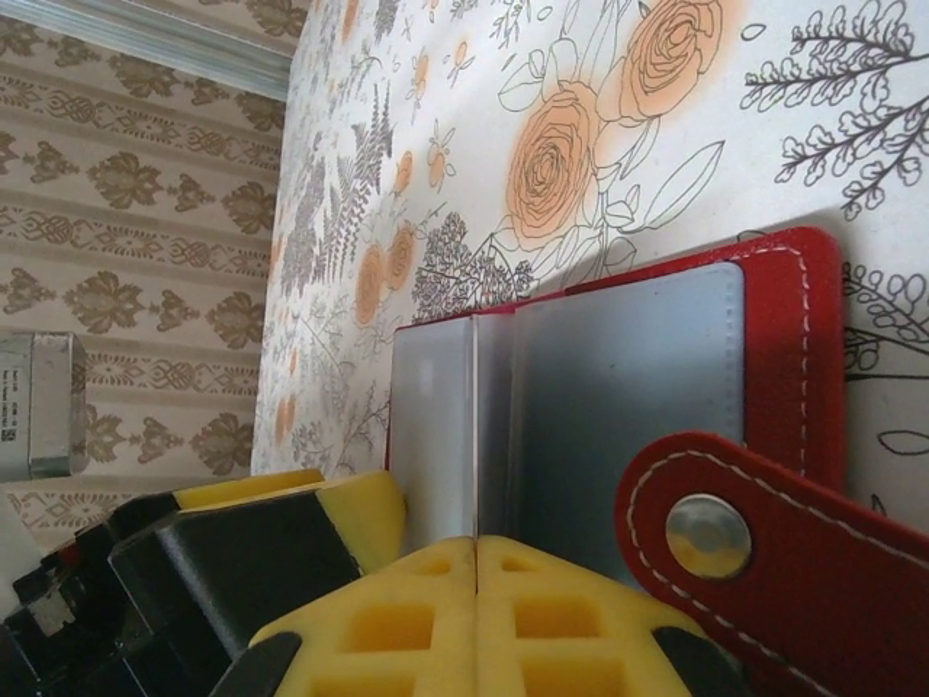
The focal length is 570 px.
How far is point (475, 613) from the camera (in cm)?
6.7
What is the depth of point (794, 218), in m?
0.08
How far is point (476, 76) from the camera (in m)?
0.19
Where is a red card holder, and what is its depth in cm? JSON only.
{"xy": [823, 616], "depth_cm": 5.4}
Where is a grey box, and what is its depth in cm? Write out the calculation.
Pixel: (44, 363)
Endpoints: (43, 333), (43, 477)
Size in pixels = 477 - 333 = 144 px
Actual size ≈ 4.1 cm
Depth = focal length · actual size / size in pixels = 570 · 4.1 / 144 = 16.2 cm
